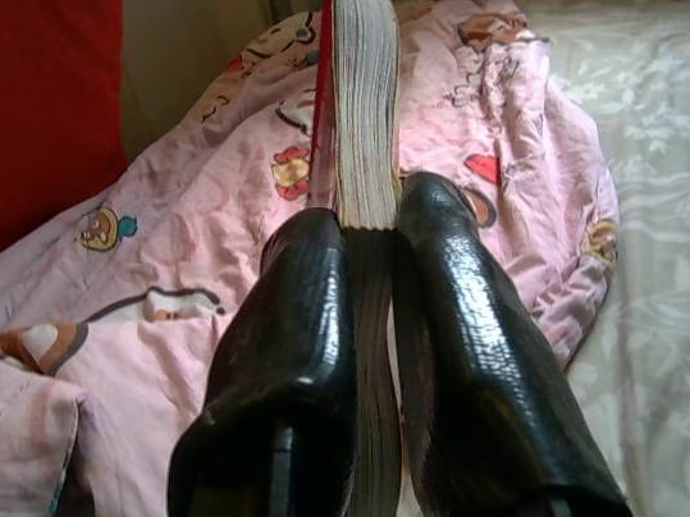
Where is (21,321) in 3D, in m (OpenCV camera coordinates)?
(-0.364, 0.071, 0.575)

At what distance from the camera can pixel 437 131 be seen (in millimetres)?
810

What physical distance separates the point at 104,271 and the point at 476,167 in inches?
20.48

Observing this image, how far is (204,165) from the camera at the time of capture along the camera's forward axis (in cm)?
82.5

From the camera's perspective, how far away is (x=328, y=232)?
7.8cm

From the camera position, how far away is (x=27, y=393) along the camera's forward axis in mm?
396

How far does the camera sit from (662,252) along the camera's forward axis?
1.911ft

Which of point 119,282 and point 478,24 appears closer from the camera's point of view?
point 119,282

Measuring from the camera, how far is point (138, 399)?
43.3 centimetres

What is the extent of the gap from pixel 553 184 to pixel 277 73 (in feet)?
1.96

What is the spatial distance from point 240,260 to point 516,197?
360 millimetres

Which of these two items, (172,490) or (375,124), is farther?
(375,124)

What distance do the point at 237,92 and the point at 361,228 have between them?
0.96 m

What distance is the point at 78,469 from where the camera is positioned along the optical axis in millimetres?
388

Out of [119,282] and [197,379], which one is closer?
[197,379]

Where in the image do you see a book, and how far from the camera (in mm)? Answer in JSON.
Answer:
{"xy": [360, 87], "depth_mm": 108}

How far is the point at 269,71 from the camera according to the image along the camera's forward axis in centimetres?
102.4

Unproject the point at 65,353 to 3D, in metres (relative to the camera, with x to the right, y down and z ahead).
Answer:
(-0.244, 0.083, 0.448)
